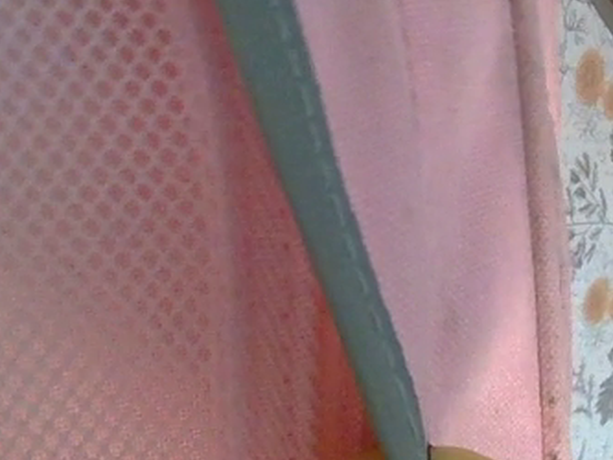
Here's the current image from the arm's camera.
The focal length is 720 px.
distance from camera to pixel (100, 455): 9.9 centimeters
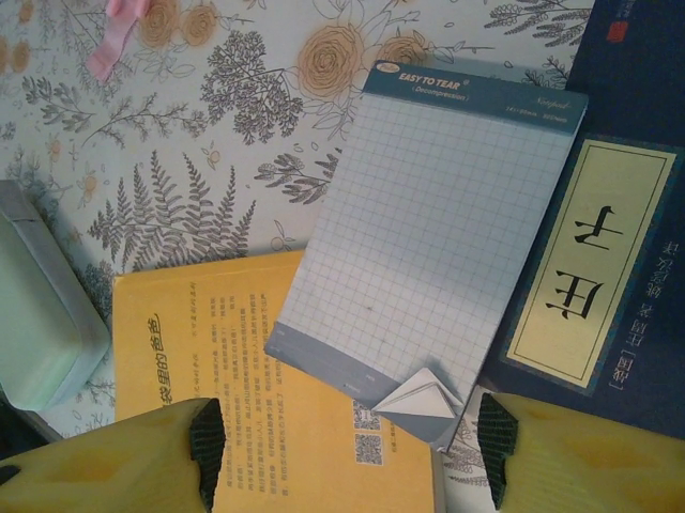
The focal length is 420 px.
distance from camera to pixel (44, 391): 27.3 centimeters
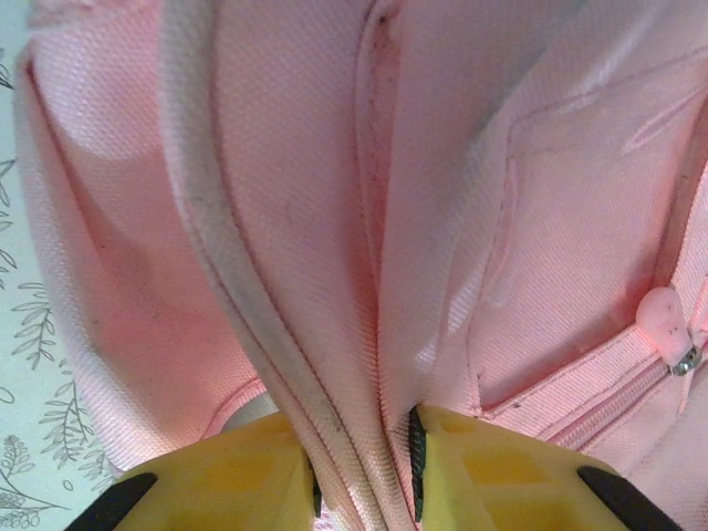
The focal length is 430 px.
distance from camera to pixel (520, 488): 6.1 centimeters
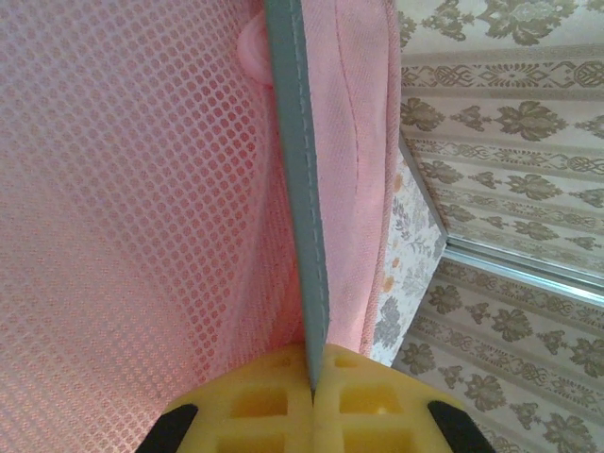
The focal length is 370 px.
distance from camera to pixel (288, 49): 6.9 centimeters
